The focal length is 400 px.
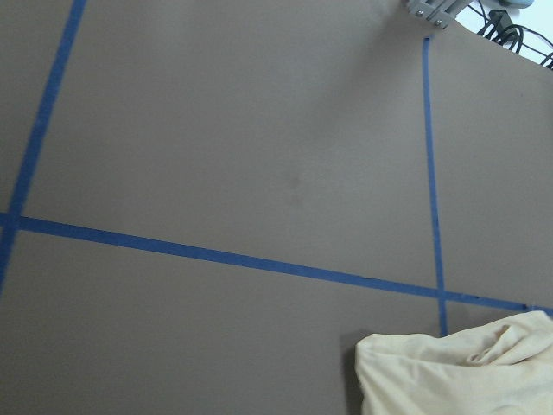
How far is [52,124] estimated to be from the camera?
12.70 inches

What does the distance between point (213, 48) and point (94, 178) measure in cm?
18.1

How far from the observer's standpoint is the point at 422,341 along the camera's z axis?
39.7 centimetres

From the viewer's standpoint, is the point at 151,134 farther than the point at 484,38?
No

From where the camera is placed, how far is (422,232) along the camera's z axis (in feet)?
1.455

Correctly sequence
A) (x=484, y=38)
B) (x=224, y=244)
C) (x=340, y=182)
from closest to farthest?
(x=224, y=244) < (x=340, y=182) < (x=484, y=38)

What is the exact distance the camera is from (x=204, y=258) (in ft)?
1.115

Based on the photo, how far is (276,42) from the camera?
0.442 metres

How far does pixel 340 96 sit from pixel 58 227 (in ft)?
1.039

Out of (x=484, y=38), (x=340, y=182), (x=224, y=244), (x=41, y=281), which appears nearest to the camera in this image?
(x=41, y=281)

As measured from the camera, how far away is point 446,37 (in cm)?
56.9

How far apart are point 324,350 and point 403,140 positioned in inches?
10.27

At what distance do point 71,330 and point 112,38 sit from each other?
255 mm

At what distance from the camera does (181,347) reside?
0.312 meters

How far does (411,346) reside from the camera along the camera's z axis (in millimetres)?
392

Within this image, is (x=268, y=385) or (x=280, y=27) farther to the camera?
(x=280, y=27)

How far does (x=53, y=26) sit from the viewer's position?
13.63 inches

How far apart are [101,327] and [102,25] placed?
10.45 inches

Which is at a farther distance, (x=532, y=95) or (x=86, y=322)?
(x=532, y=95)

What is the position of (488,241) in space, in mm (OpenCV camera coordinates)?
(253, 38, 481)

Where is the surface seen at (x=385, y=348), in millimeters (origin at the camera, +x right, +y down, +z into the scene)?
(103, 132, 380)

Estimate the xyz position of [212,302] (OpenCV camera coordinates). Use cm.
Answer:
(-5.3, 7.6, 33.2)

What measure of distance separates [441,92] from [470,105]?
50mm
